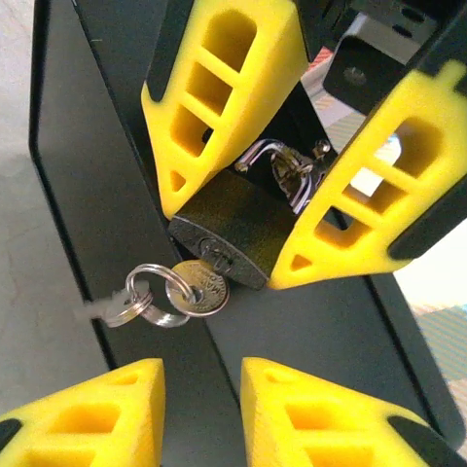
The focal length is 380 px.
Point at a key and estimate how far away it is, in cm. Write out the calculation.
Position in the image: (211, 287)
Endpoints: (172, 269), (219, 310)
Size in pixels = √((219 − 172)² + (310 − 269)²) = 62 px
Real size ≈ 1.8 cm
Depth = focal length × real size ÷ size in pixels = 380 × 1.8 ÷ 62 = 11.0 cm
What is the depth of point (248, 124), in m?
0.098
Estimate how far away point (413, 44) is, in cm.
13.1
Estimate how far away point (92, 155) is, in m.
0.170
